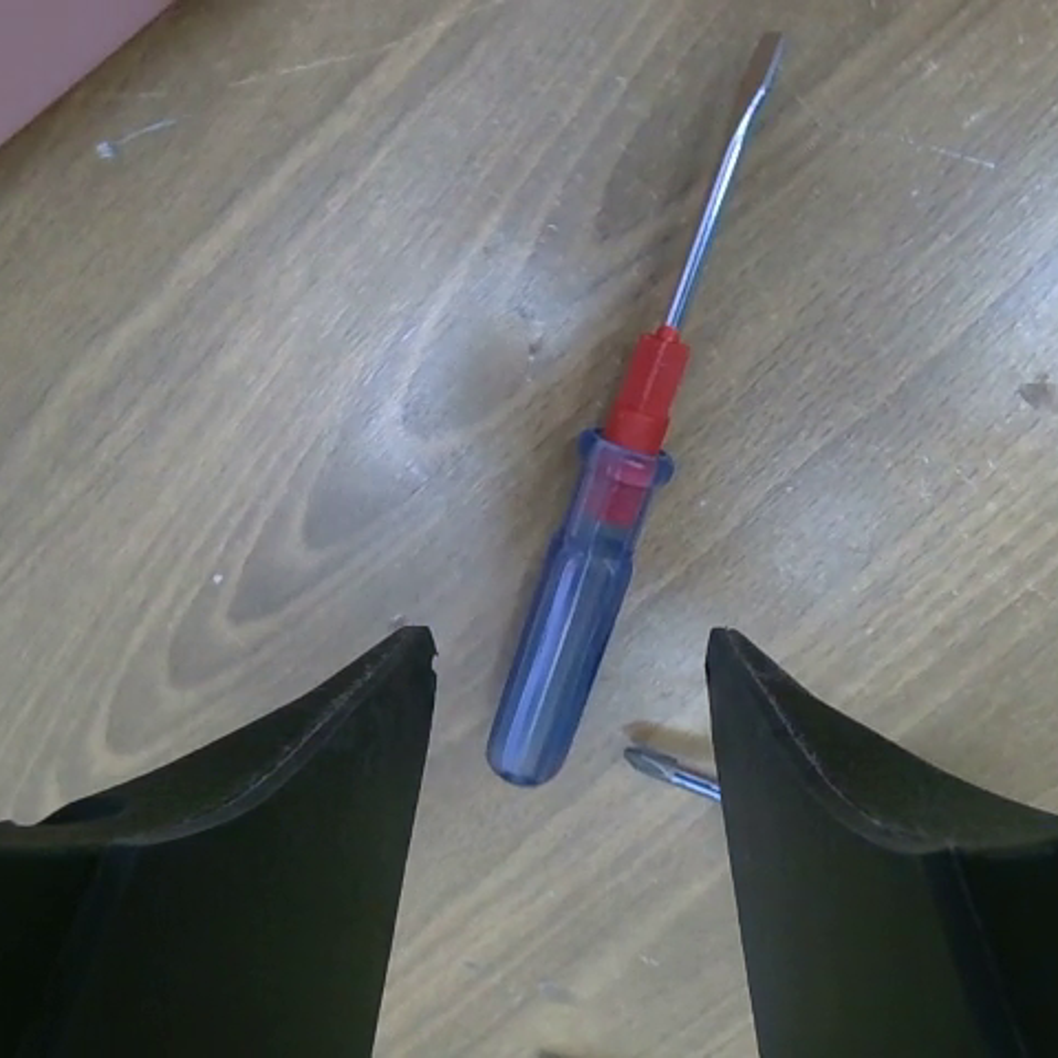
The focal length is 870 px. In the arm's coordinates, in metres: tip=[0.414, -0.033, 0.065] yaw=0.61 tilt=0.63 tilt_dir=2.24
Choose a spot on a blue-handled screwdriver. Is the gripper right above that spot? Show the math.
Blue-handled screwdriver: at (585, 578)
Where the gripper would land: (578, 594)
Gap right in the image ~ 0.001 m
Gap up in the image ~ 0.003 m
Image right, in the arm's axes = (cos(yaw), sin(yaw)) = (cos(0.61), sin(0.61)) = (0.820, 0.573)
Image up, in the arm's axes = (-sin(yaw), cos(yaw)) = (-0.573, 0.820)
Move = gap right * image right + gap up * image up = 0.001 * (0.820, 0.573) + 0.003 * (-0.573, 0.820) = (-0.001, 0.003) m
Target = tip + move = (0.414, -0.033) + (-0.001, 0.003) = (0.413, -0.030) m
Distance to move = sqrt((-0.001)**2 + 0.003**2) = 0.003 m
Lined up (within 0.02 m)? 0.003 < 0.02, so yes
